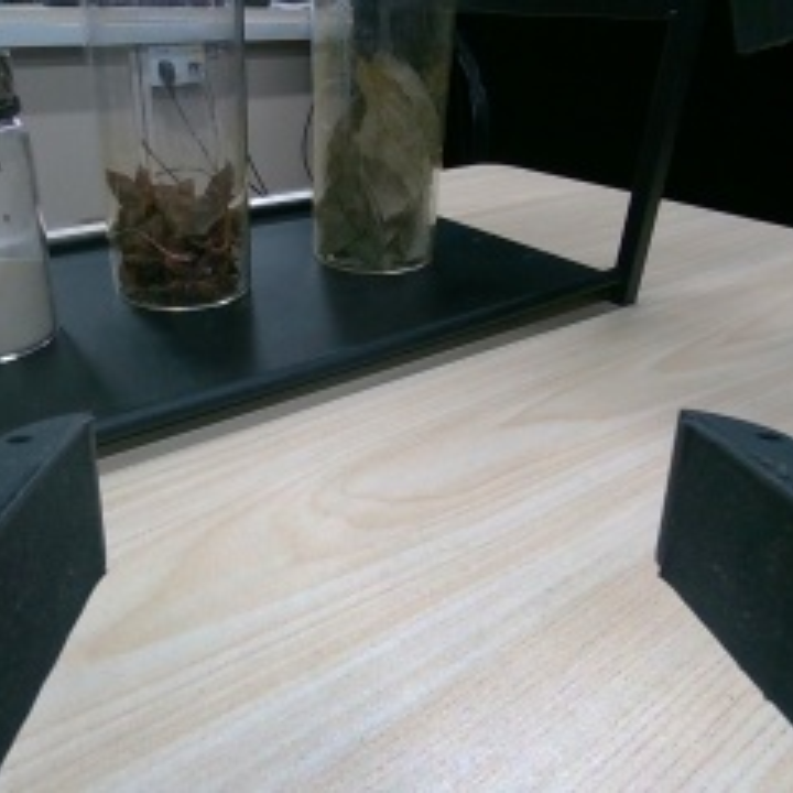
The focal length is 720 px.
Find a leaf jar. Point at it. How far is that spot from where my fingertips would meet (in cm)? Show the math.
Where the fingertips would meet: at (384, 444), depth ≈ 11.4 cm
Leaf jar: at (166, 44), depth ≈ 26.8 cm
Forward = object depth - fingertip depth = 26.8 - 11.4 = 15.4 cm
Right of the fingertips ≈ -6.8 cm
Down from the fingertips ≈ -14.0 cm
Distance = √(forward² + right² + down²) = √(15.4² + (-6.8)² + (-14.0)²) = 21.9 cm
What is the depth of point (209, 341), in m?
0.295
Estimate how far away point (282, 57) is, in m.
1.680
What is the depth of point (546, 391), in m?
0.277
